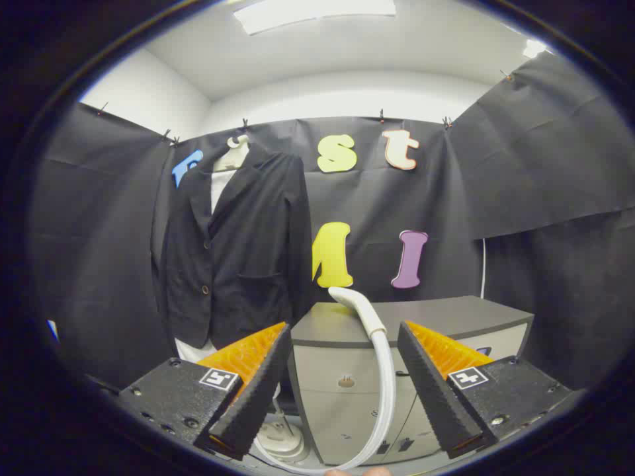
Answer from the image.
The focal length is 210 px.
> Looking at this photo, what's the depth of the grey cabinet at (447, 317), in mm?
It's 387 millimeters away.
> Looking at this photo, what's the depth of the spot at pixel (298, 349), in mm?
It's 344 millimeters away.
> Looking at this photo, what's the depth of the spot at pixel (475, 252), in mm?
It's 793 millimeters away.
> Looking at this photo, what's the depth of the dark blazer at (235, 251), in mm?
It's 483 millimeters away.
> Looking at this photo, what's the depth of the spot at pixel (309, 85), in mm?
It's 1104 millimeters away.
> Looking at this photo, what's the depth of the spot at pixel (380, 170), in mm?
It's 942 millimeters away.
